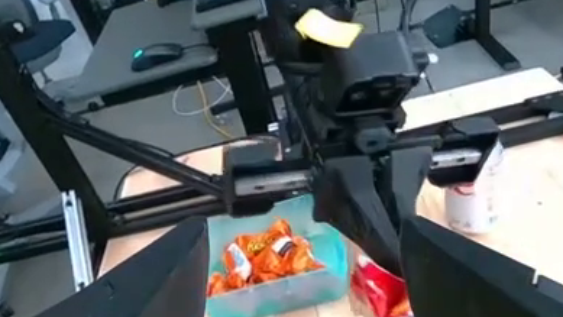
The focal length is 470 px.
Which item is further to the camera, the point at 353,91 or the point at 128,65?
the point at 128,65

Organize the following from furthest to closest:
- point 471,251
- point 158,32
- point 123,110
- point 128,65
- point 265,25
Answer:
point 123,110 → point 158,32 → point 128,65 → point 265,25 → point 471,251

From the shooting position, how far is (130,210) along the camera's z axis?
75.6 centimetres

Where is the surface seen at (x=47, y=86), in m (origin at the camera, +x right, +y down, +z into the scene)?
(-1.564, -0.483, 3.064)

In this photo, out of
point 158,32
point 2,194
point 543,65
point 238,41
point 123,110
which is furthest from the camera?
point 123,110

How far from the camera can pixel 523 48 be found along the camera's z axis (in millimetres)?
2504

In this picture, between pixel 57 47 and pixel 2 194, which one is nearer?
pixel 2 194

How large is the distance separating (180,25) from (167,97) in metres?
1.857

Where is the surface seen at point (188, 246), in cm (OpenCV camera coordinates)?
(-1.7, 1.6, 8.6)

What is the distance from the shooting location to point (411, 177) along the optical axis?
0.288 meters

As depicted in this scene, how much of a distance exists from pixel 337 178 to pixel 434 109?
57.7cm

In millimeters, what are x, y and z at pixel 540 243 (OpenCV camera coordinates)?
(300, 99, 552)

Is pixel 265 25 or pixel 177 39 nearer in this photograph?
pixel 265 25

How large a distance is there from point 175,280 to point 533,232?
0.586 metres

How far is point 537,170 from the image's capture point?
2.109 feet

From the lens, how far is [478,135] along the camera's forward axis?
1.017 ft

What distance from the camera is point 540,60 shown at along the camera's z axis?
2380mm

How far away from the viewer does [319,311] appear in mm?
547

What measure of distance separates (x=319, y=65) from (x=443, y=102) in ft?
1.832

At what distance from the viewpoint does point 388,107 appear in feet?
0.994

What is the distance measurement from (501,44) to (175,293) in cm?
287.2

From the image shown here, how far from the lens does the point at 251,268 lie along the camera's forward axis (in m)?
0.590

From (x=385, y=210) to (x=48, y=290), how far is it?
192.3cm
